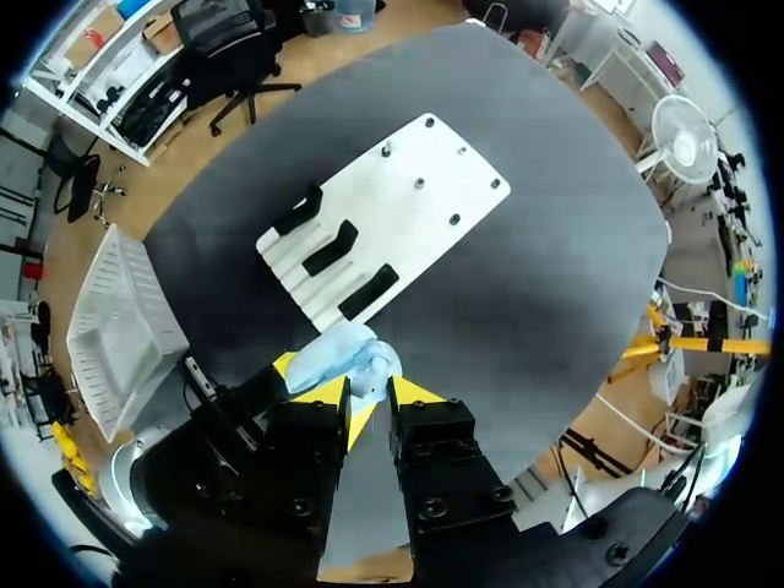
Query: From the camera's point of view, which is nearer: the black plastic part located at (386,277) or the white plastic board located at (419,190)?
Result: The black plastic part.
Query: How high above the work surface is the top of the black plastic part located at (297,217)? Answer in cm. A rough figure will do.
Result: 4 cm.
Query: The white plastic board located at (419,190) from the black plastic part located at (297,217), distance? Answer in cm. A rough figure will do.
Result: 15 cm.
